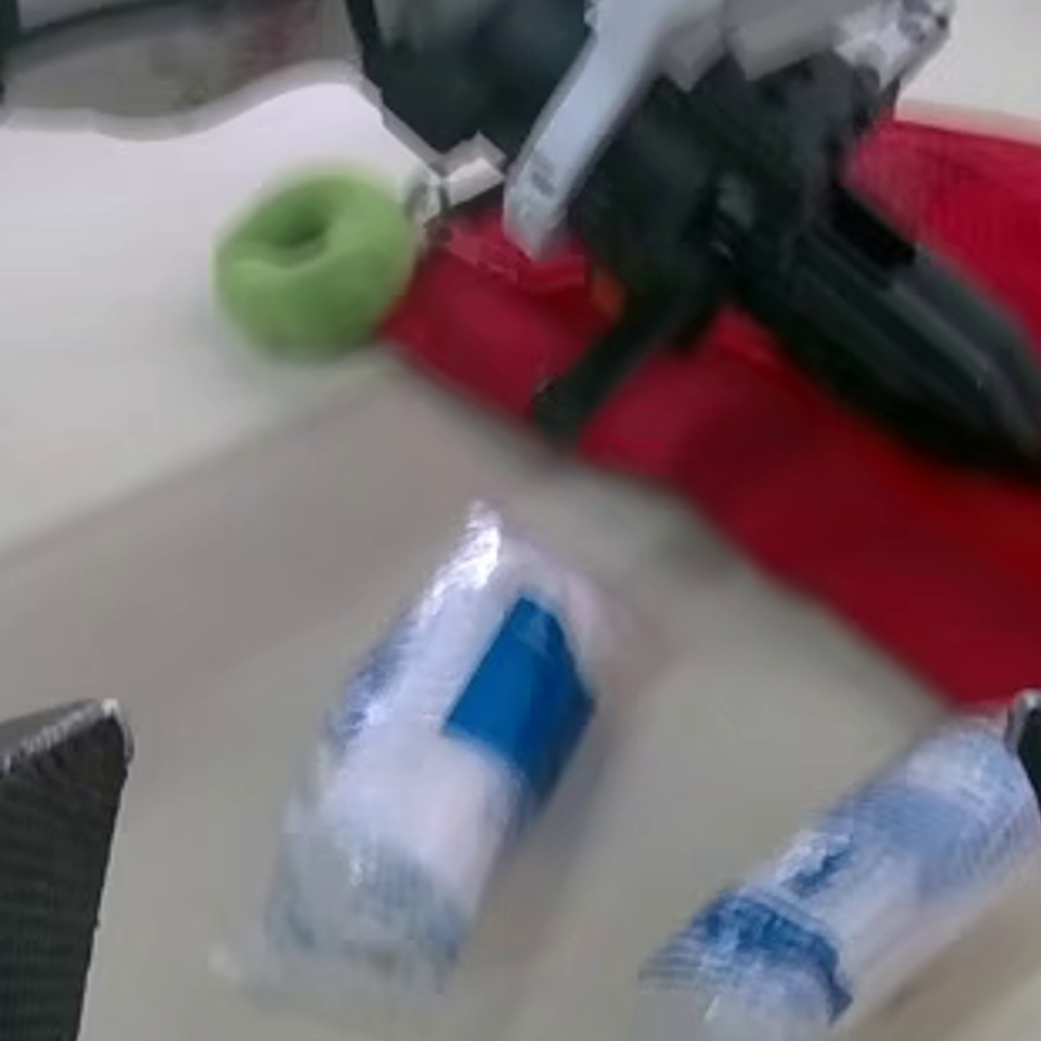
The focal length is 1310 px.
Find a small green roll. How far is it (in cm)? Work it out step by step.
Pixel: (313, 250)
Edge pixels: (255, 348), (371, 174)
Size in pixels = sqrt((371 - 255)^2 + (348 - 174)^2) = 209 px
True size ≈ 6.0 cm
Distance from the camera = focal length * true size / size in pixels = 1310 * 6.0 / 209 = 37.6 cm
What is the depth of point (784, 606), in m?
0.258
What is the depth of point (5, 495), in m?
0.322
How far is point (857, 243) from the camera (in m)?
0.254
